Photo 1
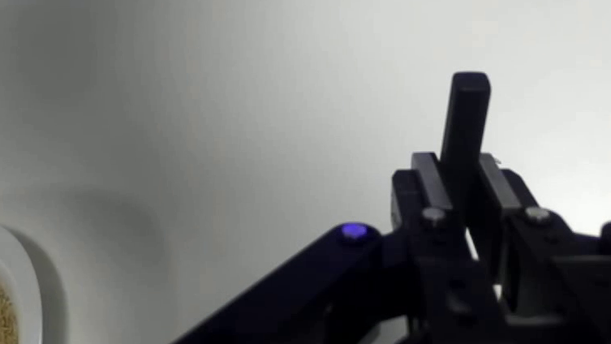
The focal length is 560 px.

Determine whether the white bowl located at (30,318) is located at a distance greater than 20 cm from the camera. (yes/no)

Yes.

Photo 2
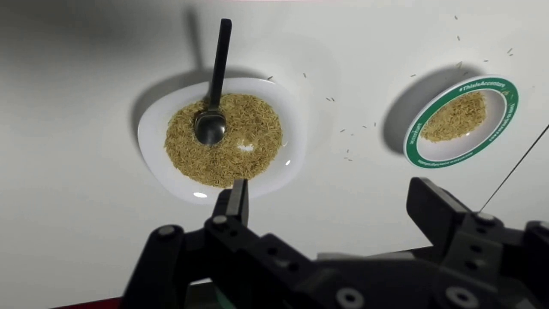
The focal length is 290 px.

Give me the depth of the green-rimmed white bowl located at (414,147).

~44.0 cm.

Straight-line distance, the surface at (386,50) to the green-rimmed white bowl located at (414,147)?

~15.4 cm.

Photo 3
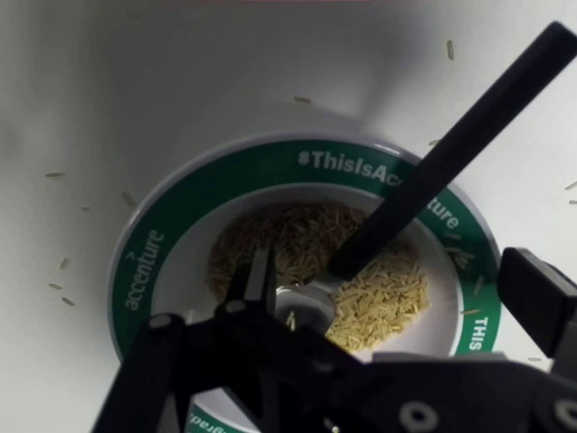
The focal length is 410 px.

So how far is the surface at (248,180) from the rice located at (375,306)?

~9.2 cm.

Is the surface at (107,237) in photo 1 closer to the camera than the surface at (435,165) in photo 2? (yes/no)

Yes.

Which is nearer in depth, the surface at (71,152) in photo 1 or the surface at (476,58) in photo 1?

The surface at (476,58) in photo 1.

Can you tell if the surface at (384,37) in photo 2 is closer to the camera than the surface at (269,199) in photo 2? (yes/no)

Yes.

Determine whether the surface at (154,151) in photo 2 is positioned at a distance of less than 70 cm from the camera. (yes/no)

Yes.

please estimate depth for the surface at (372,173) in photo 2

~53.5 cm.

